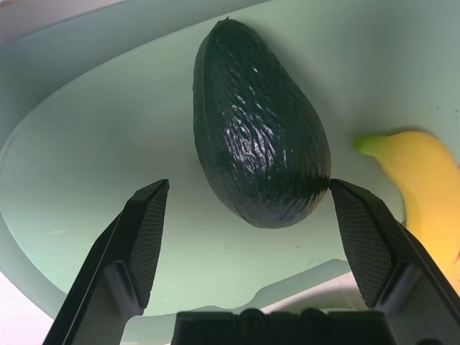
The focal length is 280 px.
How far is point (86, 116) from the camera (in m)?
0.138
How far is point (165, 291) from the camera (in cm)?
18.9
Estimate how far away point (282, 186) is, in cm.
11.1
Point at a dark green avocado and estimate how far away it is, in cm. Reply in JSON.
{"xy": [259, 129], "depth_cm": 10.7}
